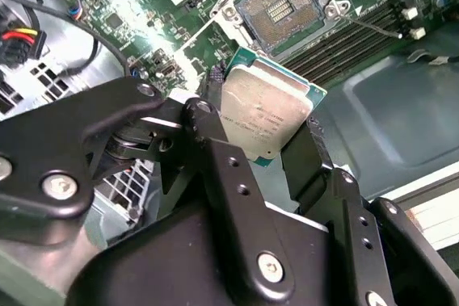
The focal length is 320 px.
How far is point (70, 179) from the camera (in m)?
0.065
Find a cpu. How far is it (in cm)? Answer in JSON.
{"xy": [267, 110], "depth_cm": 14.9}
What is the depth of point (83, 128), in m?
0.079
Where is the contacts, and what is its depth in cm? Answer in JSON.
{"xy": [280, 10], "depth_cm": 26.7}
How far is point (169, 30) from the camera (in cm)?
27.6
